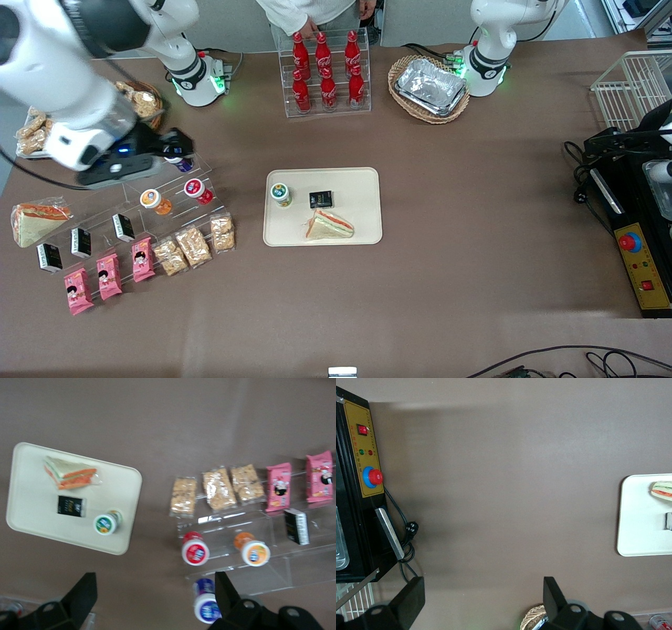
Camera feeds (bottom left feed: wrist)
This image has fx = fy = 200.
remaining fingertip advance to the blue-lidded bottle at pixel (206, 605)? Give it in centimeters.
Roughly 20.7 centimeters ahead of the tips.
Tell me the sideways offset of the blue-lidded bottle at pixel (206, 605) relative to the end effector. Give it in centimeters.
It comes to 7.7 centimeters to the right.
